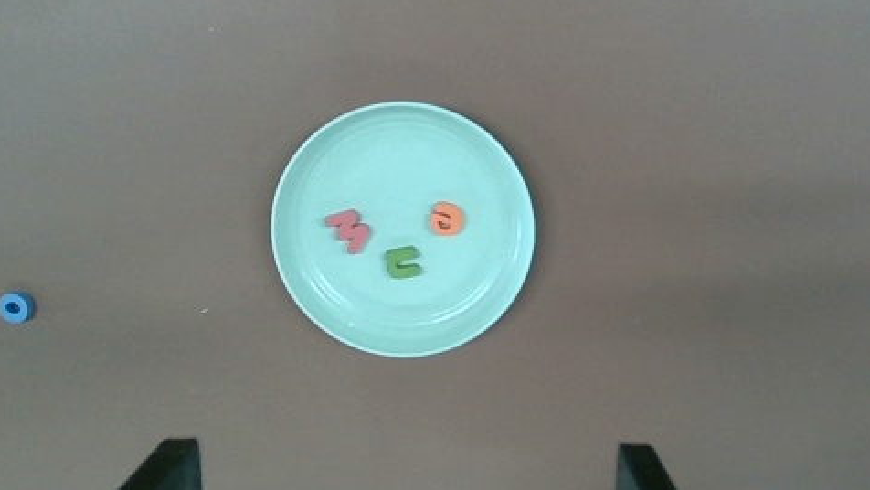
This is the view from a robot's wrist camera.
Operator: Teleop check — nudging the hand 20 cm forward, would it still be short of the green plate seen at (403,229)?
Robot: Yes.
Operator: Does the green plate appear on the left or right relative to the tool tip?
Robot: Left.
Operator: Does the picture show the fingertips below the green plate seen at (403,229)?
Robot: Yes.
